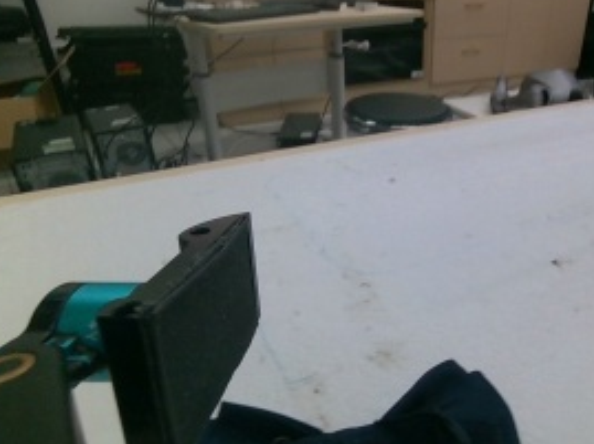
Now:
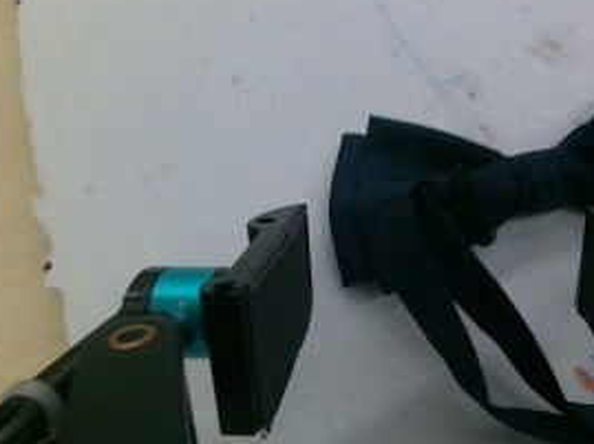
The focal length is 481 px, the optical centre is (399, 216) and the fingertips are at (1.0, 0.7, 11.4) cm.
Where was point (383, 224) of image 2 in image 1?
out of view
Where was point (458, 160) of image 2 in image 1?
[284, 432]
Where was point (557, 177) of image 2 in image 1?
out of view
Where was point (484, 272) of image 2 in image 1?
out of view
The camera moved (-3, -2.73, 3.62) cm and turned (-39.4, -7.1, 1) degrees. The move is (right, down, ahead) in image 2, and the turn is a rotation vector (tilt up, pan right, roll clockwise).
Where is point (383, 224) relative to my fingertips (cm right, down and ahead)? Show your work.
Match in image 1: out of view, so can't triangulate
Estimated depth ≈ 11.7 cm
Right of the camera = (x - centre x) × depth / focal length = (383 - 399) × 11.7 / 481 = -0.4 cm
Down from the camera = (y - centre y) × depth / focal length = (224 - 216) × 11.7 / 481 = 0.2 cm
Offset = (right, down, depth) - fingertips = (-0.4, 0.2, 11.7) - (1.0, 0.7, 11.4) = (-1.4, -0.5, 0.3) cm
Would the fingertips close on that exact spot? maybe
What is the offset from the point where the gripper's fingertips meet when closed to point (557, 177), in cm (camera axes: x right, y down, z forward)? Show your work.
Match in image 1: out of view, so can't triangulate
Estimated depth ≈ 12.3 cm
Right of the camera = (x - centre x) × depth / focal length = (557 - 399) × 12.3 / 481 = 4.0 cm
Down from the camera = (y - centre y) × depth / focal length = (177 - 216) × 12.3 / 481 = -1.0 cm
Offset = (right, down, depth) - fingertips = (4.0, -1.0, 12.3) - (1.0, 0.7, 11.4) = (3.0, -1.7, 0.9) cm
Would the fingertips close on that exact spot? maybe
